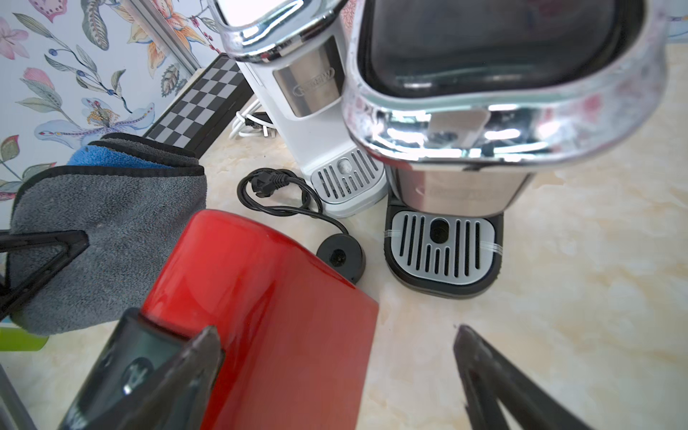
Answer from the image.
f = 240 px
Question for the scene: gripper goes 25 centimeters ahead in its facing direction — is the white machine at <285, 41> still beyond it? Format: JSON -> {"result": false}
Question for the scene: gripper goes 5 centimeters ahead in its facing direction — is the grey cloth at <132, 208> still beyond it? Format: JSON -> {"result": true}
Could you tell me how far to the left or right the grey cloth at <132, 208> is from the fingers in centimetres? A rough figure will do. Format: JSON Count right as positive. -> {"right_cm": -19}
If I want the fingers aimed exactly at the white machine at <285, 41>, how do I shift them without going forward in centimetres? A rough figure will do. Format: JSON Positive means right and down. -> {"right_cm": -3, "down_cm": -11}
